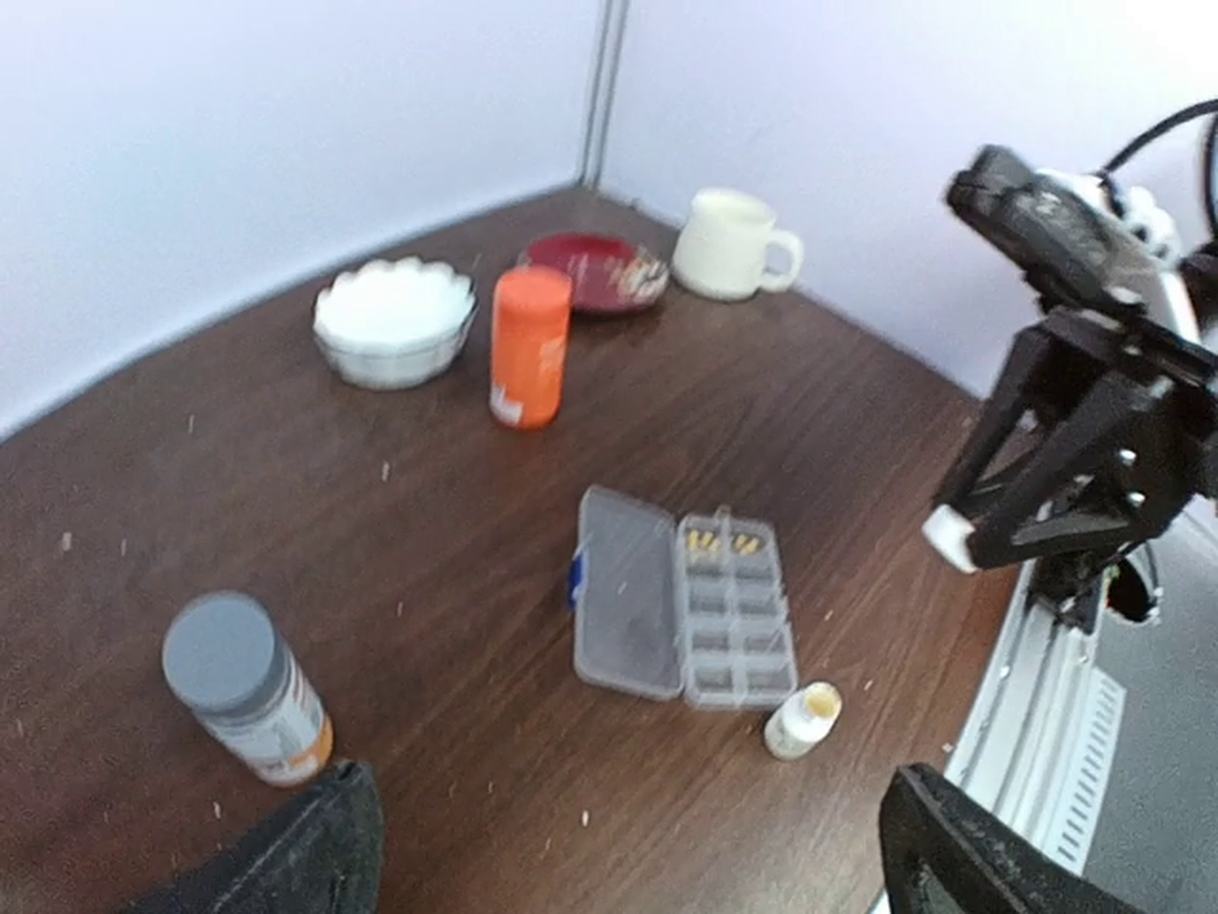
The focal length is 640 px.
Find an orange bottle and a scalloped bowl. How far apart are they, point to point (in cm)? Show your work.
Orange bottle: pixel (530, 343), depth ≈ 42.5 cm
Scalloped bowl: pixel (392, 320), depth ≈ 53.0 cm
Gap in the image plane ≈ 14.8 cm
Depth gap = 53.0 - 42.5 = 10.5 cm
Total distance = √(gap in the image plane² + depth gap²) = √(14.8² + 10.5²) = 18.1 cm
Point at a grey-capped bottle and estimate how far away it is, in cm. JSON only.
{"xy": [244, 686], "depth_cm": 20.8}
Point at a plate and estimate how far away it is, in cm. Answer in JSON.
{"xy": [592, 271], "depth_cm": 64.7}
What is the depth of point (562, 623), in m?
0.371
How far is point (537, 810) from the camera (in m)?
0.295
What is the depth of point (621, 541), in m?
0.414
